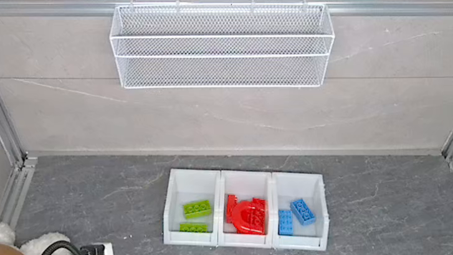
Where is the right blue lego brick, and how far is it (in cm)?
(286, 220), 107.3 cm
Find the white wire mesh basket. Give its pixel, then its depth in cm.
(295, 49), 90.2 cm
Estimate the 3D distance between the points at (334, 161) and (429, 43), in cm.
35.9
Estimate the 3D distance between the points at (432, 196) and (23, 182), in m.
1.06
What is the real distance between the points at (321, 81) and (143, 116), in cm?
47.2
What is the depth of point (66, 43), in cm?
101.5
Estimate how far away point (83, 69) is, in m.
1.06
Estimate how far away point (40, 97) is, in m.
1.12
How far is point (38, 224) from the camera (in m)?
1.09
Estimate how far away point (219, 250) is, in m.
1.03
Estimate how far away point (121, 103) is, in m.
1.14
